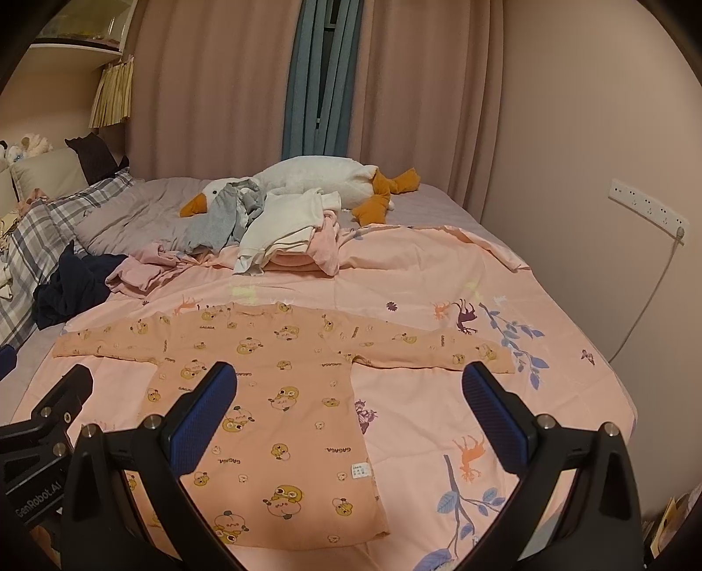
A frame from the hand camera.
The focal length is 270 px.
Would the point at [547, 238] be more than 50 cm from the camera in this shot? Yes.
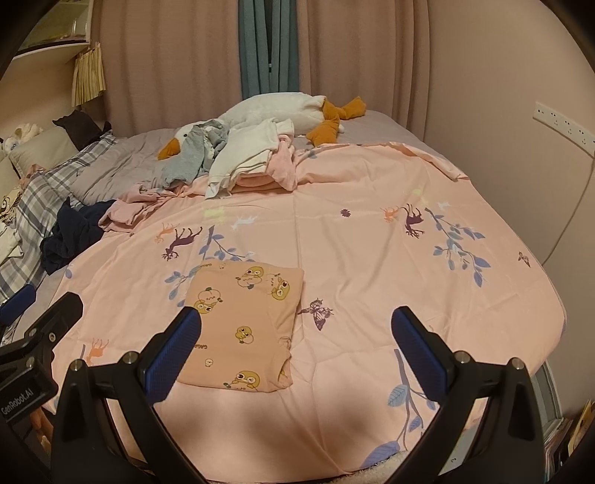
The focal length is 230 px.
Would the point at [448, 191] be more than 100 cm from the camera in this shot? No.
